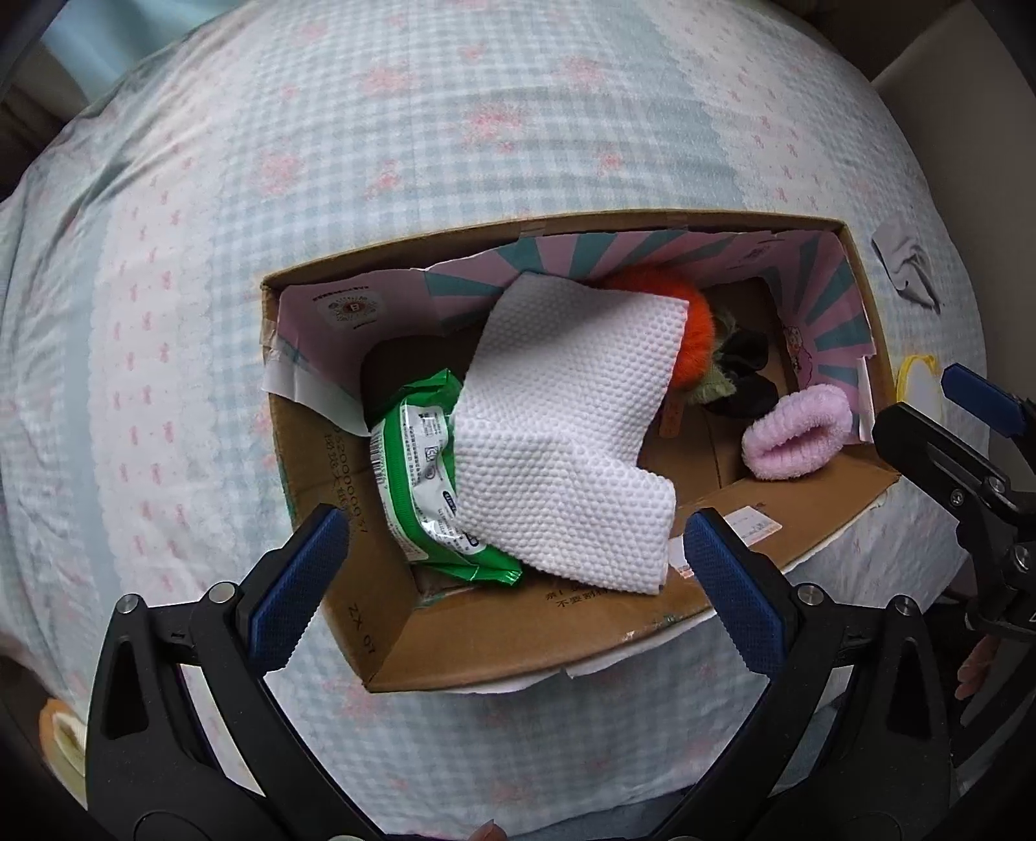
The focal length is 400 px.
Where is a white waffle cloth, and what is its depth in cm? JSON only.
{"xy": [570, 446], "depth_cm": 16.3}
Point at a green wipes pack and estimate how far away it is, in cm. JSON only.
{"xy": [427, 479], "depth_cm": 17.0}
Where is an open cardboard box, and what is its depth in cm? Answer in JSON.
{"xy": [491, 654], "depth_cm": 13.6}
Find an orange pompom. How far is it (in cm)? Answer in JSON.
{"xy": [693, 323], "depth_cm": 17.9}
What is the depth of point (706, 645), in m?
0.227
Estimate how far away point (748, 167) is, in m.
0.261
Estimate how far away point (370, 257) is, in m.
0.133
